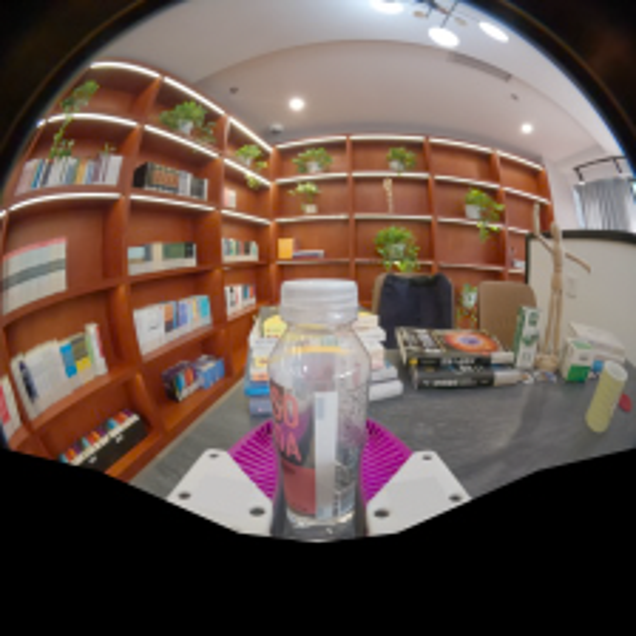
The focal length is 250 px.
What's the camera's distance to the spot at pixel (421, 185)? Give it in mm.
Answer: ~2076 mm
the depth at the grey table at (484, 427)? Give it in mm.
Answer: ~256 mm
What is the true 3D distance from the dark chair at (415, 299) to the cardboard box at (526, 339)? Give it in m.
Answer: ~0.643 m
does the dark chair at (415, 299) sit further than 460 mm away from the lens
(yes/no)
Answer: yes
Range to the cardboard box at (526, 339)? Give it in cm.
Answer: ~37.4 cm
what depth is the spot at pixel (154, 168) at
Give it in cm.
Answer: ~101.7 cm
